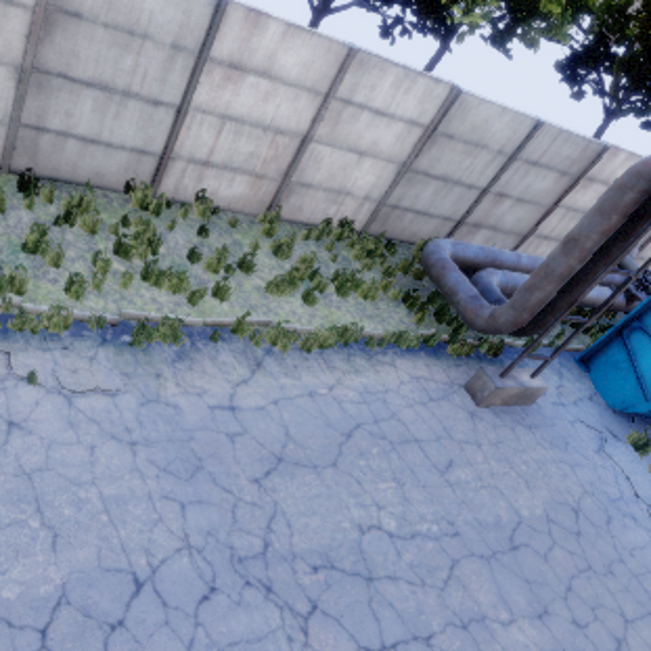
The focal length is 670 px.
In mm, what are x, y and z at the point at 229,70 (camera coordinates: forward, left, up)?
(12929, 1833, 4428)

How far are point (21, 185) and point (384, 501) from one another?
321 inches

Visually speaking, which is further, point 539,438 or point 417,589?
point 539,438

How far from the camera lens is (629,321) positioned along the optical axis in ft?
57.2

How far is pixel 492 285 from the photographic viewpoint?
15670 mm

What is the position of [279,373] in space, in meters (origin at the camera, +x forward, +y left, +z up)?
(11.54, 0.83, -0.88)

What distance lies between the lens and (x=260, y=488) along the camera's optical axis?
9.21 metres

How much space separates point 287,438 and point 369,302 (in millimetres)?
5506

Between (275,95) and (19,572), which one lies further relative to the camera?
(275,95)

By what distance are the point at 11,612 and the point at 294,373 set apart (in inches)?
260

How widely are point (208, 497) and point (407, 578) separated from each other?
3.12m

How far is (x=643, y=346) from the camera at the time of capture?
1698cm

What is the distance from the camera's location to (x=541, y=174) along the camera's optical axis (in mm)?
19223

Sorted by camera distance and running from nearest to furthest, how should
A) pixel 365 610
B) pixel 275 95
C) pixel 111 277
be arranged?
1. pixel 365 610
2. pixel 111 277
3. pixel 275 95

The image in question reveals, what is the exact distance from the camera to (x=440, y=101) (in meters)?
16.0

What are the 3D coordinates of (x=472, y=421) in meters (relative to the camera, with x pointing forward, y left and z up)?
(13.56, -2.78, -1.98)

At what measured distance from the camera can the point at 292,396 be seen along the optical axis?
1122 cm

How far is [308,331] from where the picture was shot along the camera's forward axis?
508 inches

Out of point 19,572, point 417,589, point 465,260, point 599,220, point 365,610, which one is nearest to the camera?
point 19,572

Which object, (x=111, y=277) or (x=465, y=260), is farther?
(x=465, y=260)

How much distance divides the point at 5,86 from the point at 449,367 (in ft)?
32.2

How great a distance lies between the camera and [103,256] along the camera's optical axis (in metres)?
11.5

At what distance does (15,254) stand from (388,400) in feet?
22.7
